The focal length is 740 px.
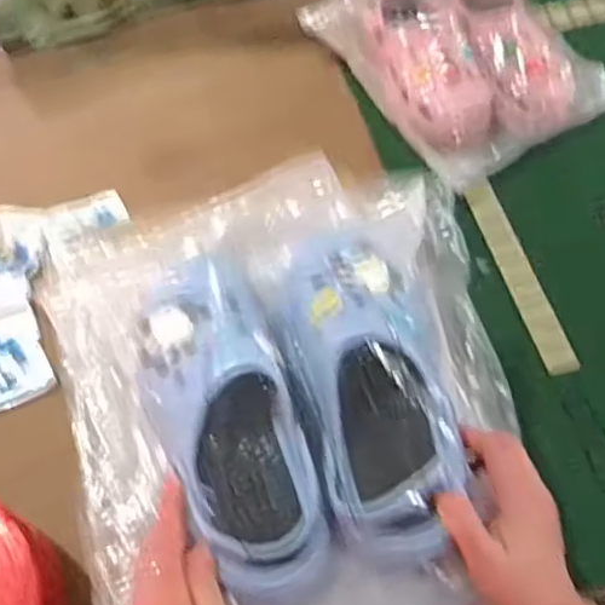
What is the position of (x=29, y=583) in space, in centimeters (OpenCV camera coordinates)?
(-25.4, 26.2, 65.1)

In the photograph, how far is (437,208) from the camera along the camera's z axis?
0.654 meters

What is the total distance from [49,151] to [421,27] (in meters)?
0.610

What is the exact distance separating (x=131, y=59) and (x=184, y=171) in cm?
19.8

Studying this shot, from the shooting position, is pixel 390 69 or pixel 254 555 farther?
pixel 390 69

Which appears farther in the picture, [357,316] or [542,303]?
[542,303]

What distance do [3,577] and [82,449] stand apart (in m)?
0.181

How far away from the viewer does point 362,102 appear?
1.124m

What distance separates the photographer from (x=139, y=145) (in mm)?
1243

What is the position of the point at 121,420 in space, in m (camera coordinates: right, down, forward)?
(-0.149, 0.097, 0.588)

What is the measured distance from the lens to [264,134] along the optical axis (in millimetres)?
1267

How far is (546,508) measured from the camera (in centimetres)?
54.7

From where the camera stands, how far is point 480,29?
1.034 metres

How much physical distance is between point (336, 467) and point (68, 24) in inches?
37.57

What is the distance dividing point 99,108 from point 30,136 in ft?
0.401

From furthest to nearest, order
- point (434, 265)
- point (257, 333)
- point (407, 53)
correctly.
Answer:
point (407, 53), point (434, 265), point (257, 333)

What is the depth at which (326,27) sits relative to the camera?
109.4 cm

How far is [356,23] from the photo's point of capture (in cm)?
108.2

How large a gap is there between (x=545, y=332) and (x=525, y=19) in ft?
1.444

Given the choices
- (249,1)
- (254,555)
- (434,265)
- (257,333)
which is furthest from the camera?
(249,1)

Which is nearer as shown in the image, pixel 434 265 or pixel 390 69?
pixel 434 265

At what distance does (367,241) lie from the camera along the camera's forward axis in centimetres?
59.1

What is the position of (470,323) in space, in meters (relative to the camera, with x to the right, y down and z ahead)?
(0.139, 0.019, 0.641)
